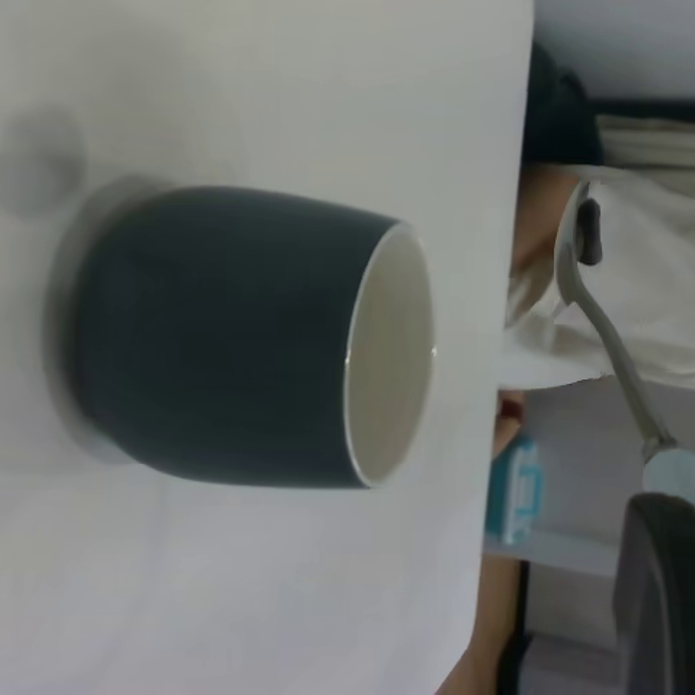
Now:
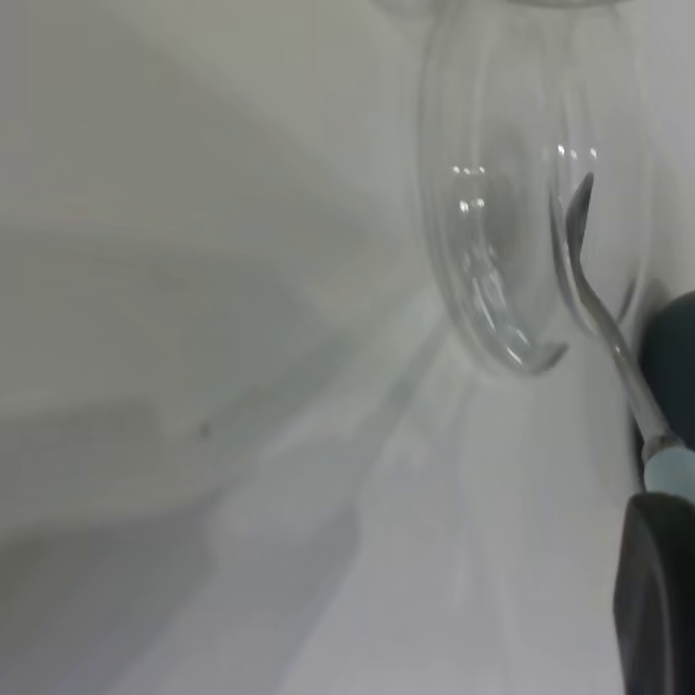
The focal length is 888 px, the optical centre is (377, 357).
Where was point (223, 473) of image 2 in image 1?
out of view
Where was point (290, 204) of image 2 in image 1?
out of view
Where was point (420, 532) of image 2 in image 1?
out of view
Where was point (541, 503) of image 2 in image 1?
out of view
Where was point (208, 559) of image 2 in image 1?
out of view
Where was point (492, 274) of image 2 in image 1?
out of view
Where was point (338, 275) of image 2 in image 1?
out of view
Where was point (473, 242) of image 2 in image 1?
out of view
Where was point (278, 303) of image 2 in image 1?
out of view
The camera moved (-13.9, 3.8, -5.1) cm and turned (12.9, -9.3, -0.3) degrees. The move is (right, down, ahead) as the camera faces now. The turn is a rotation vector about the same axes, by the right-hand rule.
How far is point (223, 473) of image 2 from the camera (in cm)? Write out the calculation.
In image 1: out of view, so can't triangulate
Depth by eye: about 13.2 cm
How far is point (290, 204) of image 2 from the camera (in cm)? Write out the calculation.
In image 1: out of view, so can't triangulate
Depth by eye: about 14.3 cm
